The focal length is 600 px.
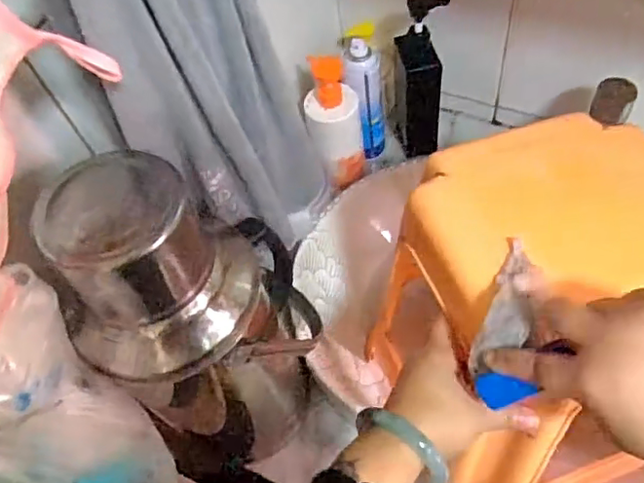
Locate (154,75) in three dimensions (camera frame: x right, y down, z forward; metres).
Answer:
(-0.107, -0.107, 0.391)

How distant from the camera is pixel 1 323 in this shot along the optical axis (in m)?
0.345

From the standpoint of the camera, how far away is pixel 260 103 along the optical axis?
49.4 cm

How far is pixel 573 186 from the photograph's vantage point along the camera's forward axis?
48.5 centimetres

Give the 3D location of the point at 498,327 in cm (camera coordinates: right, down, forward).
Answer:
(11.7, 5.7, 39.2)

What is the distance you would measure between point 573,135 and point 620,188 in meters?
0.077

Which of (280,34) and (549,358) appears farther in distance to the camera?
(280,34)

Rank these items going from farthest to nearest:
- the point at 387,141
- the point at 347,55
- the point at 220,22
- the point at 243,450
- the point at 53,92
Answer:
the point at 387,141 → the point at 347,55 → the point at 243,450 → the point at 53,92 → the point at 220,22

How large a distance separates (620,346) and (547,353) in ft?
0.146

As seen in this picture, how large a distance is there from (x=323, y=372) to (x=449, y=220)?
0.912 feet

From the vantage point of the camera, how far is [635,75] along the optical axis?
2.600 ft

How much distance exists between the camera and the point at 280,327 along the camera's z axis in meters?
0.618

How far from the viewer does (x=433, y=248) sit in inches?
18.61

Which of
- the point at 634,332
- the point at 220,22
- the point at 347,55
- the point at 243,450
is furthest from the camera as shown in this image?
the point at 347,55

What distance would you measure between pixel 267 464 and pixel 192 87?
44.6 cm

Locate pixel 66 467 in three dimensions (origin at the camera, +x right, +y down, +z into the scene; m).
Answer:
(-0.157, 0.139, 0.378)

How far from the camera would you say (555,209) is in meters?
0.471

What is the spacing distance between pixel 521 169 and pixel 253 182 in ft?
0.758

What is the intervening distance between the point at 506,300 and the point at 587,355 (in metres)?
0.074

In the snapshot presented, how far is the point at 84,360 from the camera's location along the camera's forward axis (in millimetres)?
451

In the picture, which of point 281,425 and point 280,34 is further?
point 280,34

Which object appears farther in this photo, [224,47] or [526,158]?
[526,158]

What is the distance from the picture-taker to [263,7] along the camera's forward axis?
0.801 meters
